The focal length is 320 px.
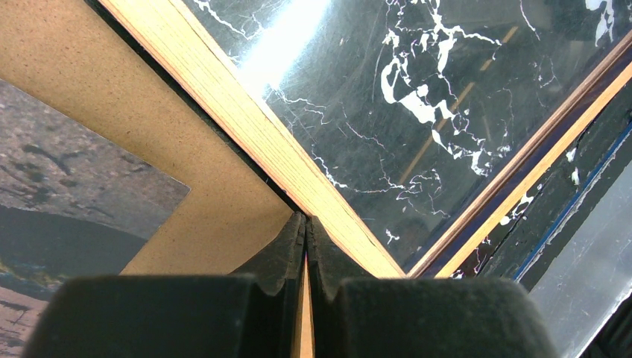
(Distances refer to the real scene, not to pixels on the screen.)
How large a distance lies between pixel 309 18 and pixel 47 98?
3.84 inches

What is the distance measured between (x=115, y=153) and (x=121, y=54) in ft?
0.107

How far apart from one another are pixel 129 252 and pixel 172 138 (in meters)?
0.050

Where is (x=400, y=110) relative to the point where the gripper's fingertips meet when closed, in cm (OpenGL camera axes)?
(5.1, 5.6, -2.5)

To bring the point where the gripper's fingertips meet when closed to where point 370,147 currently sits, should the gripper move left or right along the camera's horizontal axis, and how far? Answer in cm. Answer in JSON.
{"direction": "right", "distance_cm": 3.5}

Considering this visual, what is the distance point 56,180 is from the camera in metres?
0.108

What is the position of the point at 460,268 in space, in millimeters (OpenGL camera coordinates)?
(126, -72, -268)

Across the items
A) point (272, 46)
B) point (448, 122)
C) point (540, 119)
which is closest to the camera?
point (272, 46)

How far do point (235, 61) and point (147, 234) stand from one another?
0.077 m

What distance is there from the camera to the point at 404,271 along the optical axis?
231 mm

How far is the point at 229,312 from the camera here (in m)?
0.032

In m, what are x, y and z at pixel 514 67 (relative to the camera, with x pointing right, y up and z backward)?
(0.132, 0.074, -0.206)

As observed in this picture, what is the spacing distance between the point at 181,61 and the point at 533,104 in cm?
23.9

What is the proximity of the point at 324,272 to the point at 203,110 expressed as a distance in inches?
3.04

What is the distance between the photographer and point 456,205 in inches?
9.13

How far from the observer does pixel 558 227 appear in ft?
1.093

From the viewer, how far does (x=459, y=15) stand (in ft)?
0.555

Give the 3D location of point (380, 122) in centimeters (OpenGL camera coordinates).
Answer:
(3.7, 3.1, -17.1)

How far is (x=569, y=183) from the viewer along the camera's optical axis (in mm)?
314

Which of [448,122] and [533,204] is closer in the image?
[448,122]

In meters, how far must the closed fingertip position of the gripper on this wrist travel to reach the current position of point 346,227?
0.034

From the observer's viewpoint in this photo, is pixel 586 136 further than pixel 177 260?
Yes

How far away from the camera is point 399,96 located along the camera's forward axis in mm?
171

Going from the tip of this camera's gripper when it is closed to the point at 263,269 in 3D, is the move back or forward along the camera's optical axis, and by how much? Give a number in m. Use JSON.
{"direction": "back", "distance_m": 0.067}

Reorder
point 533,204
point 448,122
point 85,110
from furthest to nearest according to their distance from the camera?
point 533,204 → point 448,122 → point 85,110

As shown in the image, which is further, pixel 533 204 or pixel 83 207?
pixel 533 204

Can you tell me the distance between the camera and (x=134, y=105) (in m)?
0.110
